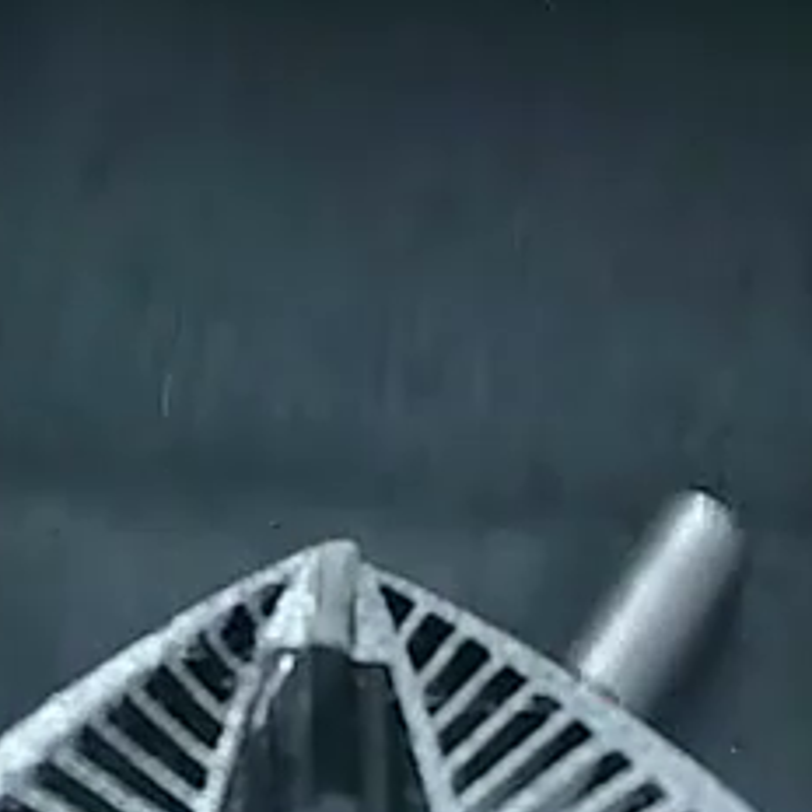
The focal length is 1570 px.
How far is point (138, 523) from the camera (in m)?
0.25
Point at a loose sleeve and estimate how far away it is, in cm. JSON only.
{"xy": [656, 589], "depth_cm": 22.4}
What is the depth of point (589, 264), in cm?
27.9
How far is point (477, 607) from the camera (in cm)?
23.9
